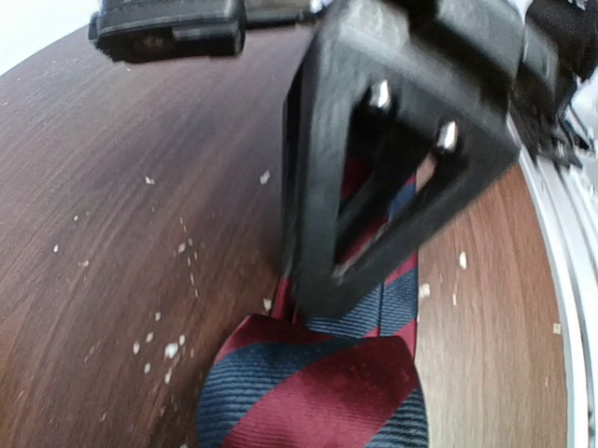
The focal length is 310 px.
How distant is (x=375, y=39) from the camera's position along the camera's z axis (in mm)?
60

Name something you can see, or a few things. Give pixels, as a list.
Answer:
- striped tie [318, 392]

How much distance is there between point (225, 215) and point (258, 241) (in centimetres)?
2.4

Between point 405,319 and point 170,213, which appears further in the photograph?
point 170,213

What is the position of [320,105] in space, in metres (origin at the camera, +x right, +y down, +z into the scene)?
(0.003, -0.029, 0.066)

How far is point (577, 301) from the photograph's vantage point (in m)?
0.14

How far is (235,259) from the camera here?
5.52 inches

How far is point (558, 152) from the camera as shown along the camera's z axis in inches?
8.97

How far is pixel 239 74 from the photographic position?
0.26 meters

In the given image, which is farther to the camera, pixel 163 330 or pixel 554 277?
pixel 554 277

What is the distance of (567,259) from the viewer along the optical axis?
0.521 feet

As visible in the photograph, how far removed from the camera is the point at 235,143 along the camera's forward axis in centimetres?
19.2

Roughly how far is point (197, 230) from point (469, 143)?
124 millimetres

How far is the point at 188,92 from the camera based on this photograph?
0.23 m

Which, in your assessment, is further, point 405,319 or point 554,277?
point 554,277

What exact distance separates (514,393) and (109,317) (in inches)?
7.19

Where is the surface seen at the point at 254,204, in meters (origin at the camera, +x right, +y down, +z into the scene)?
(-0.027, -0.015, 0.161)
